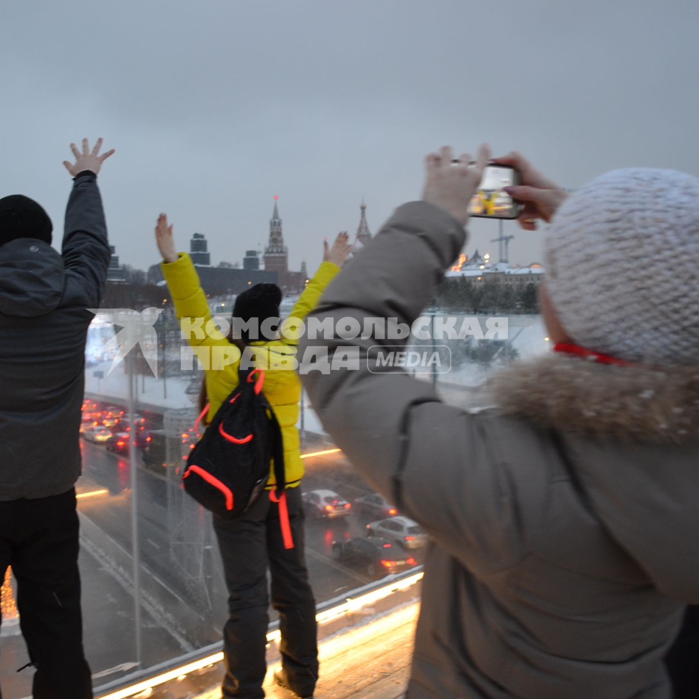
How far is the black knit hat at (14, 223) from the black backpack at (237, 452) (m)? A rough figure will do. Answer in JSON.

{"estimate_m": 0.9}

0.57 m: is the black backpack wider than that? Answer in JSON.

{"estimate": false}

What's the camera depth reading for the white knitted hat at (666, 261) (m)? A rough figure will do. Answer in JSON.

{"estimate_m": 0.8}

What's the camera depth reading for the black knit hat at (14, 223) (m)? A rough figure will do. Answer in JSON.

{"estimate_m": 1.8}

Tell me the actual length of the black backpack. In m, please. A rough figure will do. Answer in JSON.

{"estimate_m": 0.4}

